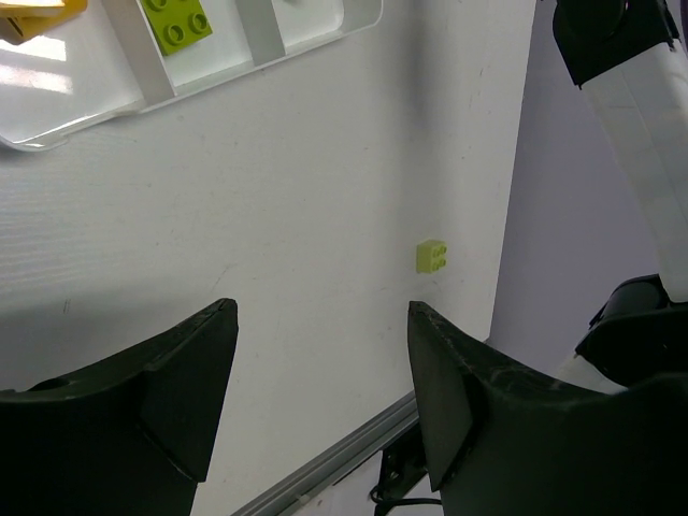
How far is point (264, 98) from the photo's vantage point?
11.33 inches

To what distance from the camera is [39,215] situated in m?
0.201

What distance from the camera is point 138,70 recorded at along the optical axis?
21.4cm

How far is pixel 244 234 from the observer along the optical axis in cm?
29.8

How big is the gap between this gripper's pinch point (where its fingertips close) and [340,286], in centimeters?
24.3

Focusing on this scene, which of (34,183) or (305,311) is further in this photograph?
(305,311)

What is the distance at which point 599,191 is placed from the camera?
65.4 centimetres

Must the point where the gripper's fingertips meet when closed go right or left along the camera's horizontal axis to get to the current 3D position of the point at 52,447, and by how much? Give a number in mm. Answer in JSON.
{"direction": "left", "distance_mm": 31}

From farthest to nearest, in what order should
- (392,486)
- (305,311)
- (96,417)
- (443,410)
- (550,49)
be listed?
(550,49) → (392,486) → (305,311) → (443,410) → (96,417)

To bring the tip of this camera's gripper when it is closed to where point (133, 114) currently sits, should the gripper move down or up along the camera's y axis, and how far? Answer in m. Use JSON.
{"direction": "up", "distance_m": 0.089}

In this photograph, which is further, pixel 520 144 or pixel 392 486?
pixel 520 144

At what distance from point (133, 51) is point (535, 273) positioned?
0.702 m

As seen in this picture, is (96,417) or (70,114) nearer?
(96,417)

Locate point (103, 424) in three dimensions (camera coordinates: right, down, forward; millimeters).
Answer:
(-36, 25, 65)

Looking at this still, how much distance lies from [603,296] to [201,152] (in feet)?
2.196

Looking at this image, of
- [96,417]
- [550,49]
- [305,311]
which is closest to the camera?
[96,417]

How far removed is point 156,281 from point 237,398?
0.119m

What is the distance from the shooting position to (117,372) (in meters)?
0.082

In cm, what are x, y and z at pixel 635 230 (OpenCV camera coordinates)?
(45.4, -4.8, 63.2)

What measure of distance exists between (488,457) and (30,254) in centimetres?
22.1

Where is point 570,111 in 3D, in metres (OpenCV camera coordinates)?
(0.371, -0.239, 0.661)

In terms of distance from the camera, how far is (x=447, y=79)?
467 mm

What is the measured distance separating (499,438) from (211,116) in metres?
0.250

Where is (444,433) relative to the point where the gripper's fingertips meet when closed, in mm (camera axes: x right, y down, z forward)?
(31, 23, -52)

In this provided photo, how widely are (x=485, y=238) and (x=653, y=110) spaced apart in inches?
14.43

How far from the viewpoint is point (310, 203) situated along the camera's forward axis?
13.43 inches

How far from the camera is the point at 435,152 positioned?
0.478 metres
